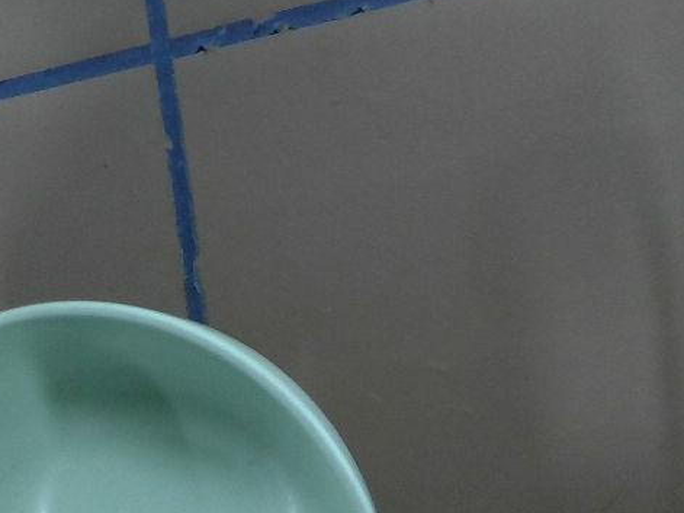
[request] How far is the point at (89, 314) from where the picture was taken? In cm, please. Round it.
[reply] From the lens, the point at (89, 314) is about 18 cm away.
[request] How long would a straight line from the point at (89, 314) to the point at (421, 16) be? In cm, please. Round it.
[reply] The direct distance between the point at (89, 314) and the point at (421, 16) works out to 19 cm.
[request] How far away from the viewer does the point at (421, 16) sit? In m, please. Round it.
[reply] The distance from the camera to the point at (421, 16) is 0.29 m.
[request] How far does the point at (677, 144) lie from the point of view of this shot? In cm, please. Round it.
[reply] The estimated depth of the point at (677, 144) from the camera is 27 cm.
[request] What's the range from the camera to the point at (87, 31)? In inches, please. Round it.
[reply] Relative to the camera, the point at (87, 31) sits at a depth of 13 in.
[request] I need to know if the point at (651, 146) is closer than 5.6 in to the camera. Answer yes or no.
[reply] no
